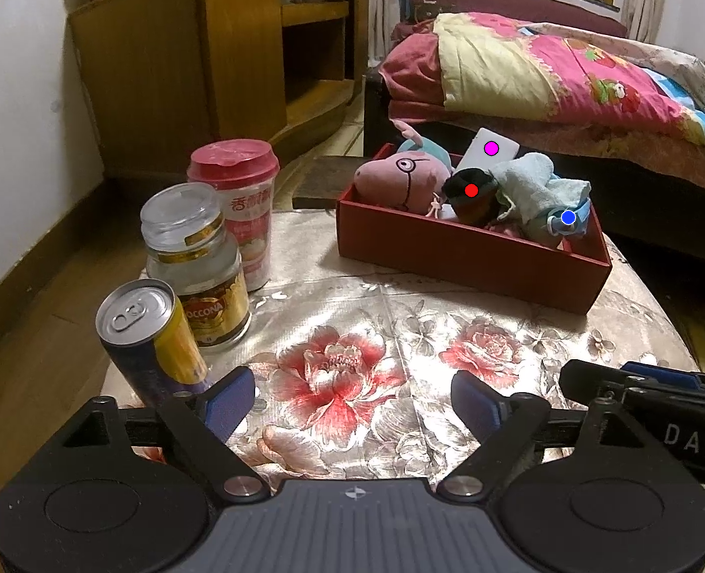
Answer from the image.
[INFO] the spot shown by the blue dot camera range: 29.7 cm
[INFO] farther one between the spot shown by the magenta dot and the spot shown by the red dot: The spot shown by the magenta dot
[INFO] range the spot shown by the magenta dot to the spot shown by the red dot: 13.4 cm
